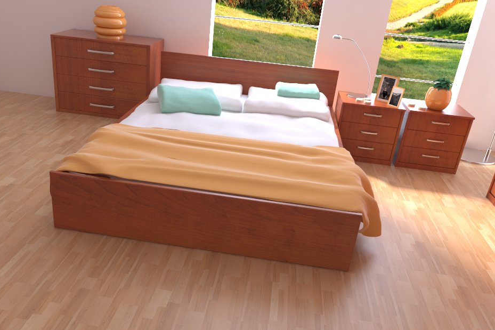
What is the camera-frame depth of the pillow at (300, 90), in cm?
356.9
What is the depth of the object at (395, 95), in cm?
331.2
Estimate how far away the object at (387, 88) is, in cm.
339.9
